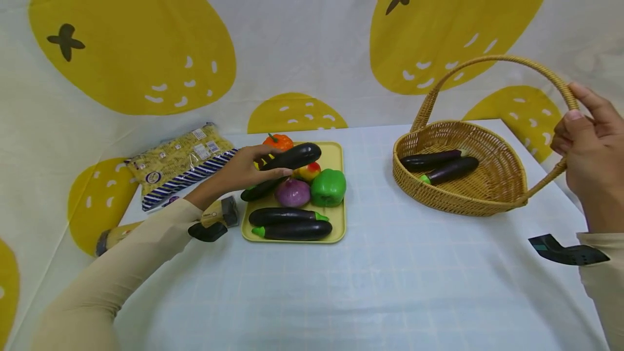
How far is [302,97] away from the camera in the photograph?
59.7cm

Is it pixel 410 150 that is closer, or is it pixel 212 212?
pixel 212 212

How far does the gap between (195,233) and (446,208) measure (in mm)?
484

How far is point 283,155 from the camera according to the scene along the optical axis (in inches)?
15.54

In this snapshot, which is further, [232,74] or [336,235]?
[232,74]

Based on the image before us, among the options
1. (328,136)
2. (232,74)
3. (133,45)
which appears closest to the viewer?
(133,45)

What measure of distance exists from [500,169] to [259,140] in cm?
60.7

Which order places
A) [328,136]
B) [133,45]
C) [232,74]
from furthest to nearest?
[328,136] > [232,74] > [133,45]

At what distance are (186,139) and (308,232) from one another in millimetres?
429

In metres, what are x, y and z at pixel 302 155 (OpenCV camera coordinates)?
(-0.019, -0.038, 0.396)

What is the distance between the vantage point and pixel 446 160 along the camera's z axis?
1.837 ft

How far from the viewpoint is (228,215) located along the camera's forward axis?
18.76 inches

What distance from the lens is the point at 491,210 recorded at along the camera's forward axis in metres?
0.438

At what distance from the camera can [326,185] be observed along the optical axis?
1.527 feet

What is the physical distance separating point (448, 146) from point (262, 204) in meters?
0.513

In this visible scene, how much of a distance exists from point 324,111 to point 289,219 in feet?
1.155

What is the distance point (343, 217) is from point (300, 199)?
0.335 feet

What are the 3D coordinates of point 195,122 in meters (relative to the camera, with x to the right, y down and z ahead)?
(-0.338, -0.167, 0.650)

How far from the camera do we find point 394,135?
25.75 inches

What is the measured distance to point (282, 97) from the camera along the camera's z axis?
1.961ft

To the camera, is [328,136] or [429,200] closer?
[429,200]

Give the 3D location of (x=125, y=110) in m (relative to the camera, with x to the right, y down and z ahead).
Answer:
(-0.437, -0.167, 0.526)

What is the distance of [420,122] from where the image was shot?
20.34 inches
